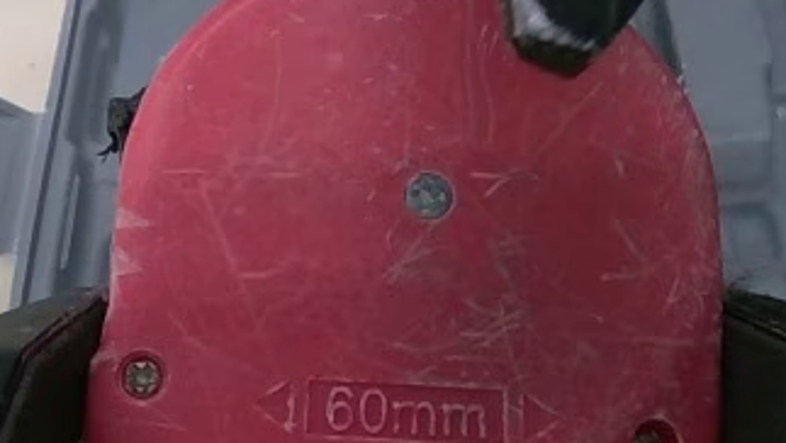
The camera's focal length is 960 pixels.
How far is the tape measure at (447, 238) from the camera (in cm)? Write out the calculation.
Physical size ≈ 5.5 cm
Endpoints: (117, 220), (719, 254)
Size in the image = √((719 - 117)² + (254 - 220)²) = 603 px
Distance from the camera = focal length · physical size / size in the image = 960 · 5.5 / 603 = 8.8 cm
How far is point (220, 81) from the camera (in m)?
0.092
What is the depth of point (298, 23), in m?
0.092
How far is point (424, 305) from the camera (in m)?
0.086
